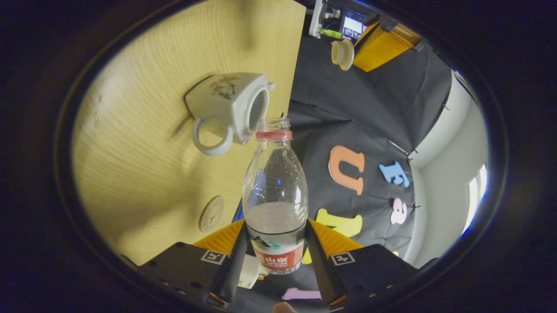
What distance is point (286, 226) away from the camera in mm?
106

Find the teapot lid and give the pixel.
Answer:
(342, 54)

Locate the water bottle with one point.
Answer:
(274, 195)

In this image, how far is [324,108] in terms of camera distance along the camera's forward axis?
1.012m

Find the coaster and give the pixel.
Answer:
(211, 214)

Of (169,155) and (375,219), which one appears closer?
(169,155)

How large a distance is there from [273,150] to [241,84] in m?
0.081

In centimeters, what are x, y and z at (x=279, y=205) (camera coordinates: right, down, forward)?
(0.0, 4.1, 10.6)

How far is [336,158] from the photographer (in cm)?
83.7

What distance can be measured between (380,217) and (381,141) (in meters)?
0.833

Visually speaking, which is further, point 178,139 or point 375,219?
point 375,219

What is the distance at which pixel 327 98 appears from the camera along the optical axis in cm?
91.8

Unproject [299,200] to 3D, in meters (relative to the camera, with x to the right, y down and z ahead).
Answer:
(0.017, 0.038, 0.111)

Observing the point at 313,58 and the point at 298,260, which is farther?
the point at 313,58

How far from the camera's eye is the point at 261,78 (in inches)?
5.15

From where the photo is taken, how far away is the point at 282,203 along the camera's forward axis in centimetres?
10.6

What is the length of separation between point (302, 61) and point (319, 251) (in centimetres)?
100.5

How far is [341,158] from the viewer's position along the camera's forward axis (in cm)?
84.6

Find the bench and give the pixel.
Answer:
[143, 173]

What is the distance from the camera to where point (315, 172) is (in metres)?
0.749

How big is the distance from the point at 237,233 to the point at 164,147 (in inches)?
5.01
